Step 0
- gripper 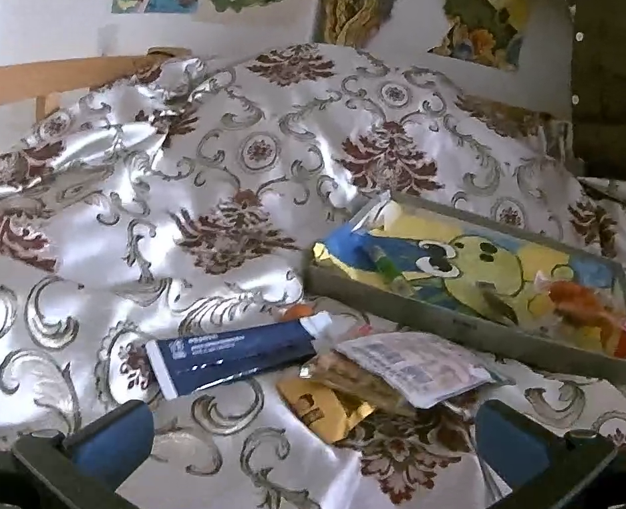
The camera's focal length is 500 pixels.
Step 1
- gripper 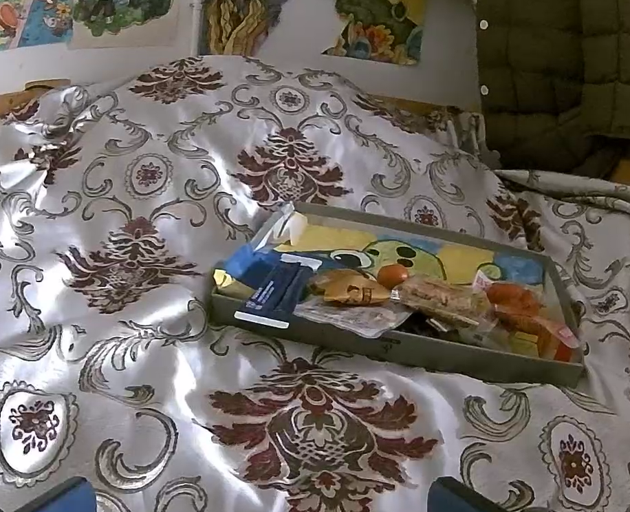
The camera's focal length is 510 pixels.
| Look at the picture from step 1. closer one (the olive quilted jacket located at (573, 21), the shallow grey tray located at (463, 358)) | the shallow grey tray |
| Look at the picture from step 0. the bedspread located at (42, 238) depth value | 388 millimeters |
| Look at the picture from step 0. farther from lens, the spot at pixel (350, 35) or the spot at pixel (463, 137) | the spot at pixel (350, 35) |
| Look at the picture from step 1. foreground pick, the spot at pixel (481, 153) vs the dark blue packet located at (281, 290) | the dark blue packet located at (281, 290) |
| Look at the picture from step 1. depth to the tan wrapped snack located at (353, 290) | 482 millimeters |
